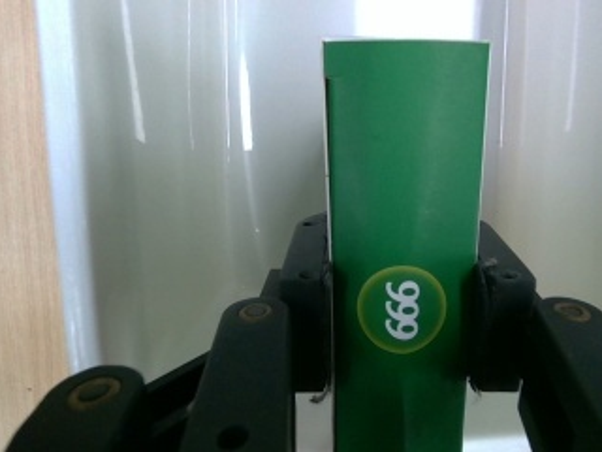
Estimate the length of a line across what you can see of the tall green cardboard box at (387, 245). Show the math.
Real span ≈ 2.9 cm
Edges: (332, 245), (476, 245)
Span in pixels = 476 - 332 = 144 px
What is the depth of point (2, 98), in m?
0.198
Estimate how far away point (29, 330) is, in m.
0.214
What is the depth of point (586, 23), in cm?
22.0
